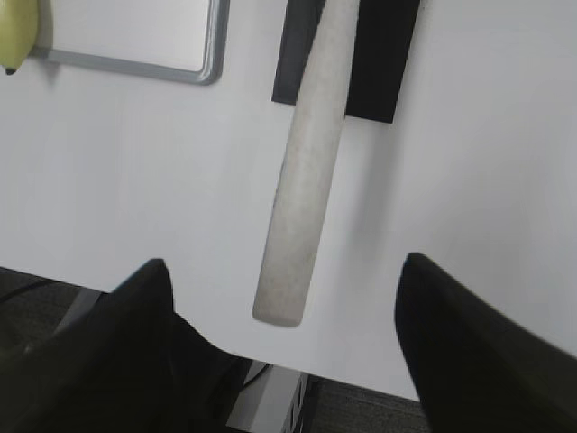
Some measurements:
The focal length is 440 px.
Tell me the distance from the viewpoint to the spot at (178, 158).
About 11.9 inches
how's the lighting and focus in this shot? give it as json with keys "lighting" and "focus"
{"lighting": "fairly even, with soft shadows", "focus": "a bit soft, and the nearest dark shapes are blurry"}
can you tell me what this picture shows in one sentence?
a long pale grey object lies partly over a black rectangular item on a white surface, with a grey-edged item and something yellow in a corner and dark gripper fingers reaching in from the bottom.
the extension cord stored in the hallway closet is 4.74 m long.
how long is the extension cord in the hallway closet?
4.74 m
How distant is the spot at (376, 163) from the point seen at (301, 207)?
About 5.9 inches
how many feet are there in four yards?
12 feet
